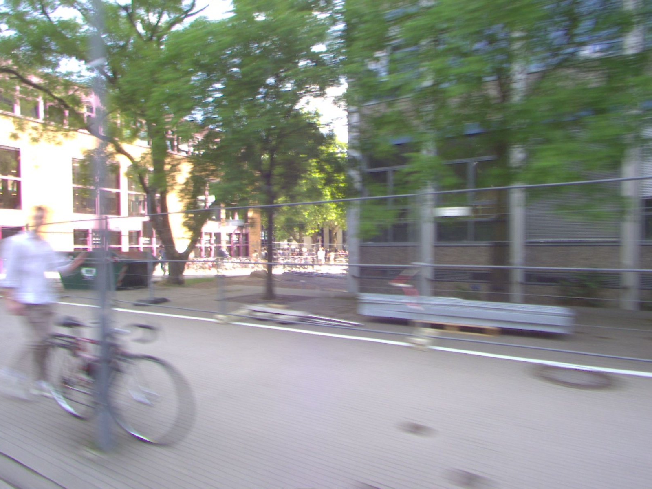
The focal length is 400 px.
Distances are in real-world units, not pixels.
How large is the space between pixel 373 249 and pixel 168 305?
7.92 meters

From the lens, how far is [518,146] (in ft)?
18.1

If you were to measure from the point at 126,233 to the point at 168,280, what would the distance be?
15574 mm

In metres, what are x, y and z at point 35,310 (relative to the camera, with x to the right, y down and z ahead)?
(-2.82, 0.62, 3.72)

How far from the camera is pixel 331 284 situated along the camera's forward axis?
21.7m

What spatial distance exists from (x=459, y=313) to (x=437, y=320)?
0.36 m

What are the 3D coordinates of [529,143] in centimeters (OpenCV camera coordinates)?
(273, -131, 559)

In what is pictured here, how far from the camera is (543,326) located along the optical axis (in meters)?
5.67

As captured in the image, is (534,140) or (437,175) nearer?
(534,140)

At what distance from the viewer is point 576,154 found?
515 centimetres

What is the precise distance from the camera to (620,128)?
5.07 meters

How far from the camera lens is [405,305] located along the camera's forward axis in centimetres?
655

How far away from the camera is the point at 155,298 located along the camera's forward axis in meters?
9.15

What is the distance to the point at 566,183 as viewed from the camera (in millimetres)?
5252

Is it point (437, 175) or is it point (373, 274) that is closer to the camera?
point (437, 175)

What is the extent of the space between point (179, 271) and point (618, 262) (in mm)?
15256

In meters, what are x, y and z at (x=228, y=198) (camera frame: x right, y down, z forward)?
(-1.81, -0.82, 7.36)

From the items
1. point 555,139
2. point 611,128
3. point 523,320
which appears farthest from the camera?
point 523,320

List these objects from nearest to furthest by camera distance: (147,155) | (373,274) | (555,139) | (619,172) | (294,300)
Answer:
(555,139) < (619,172) < (147,155) < (294,300) < (373,274)

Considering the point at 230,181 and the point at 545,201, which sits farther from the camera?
the point at 230,181

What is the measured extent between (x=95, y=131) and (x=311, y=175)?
7.38 meters

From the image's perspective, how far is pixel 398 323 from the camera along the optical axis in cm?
693

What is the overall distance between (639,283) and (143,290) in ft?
45.3
